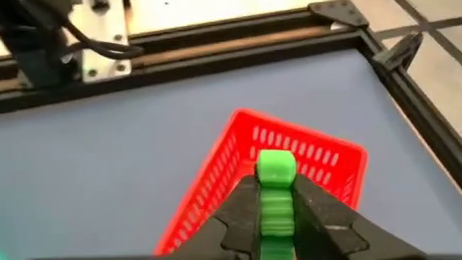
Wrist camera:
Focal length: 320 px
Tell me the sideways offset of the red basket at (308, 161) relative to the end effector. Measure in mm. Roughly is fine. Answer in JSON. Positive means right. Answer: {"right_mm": 47}
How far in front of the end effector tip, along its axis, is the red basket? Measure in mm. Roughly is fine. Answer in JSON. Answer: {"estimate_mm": 160}
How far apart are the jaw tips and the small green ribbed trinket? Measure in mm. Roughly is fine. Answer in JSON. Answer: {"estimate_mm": 13}
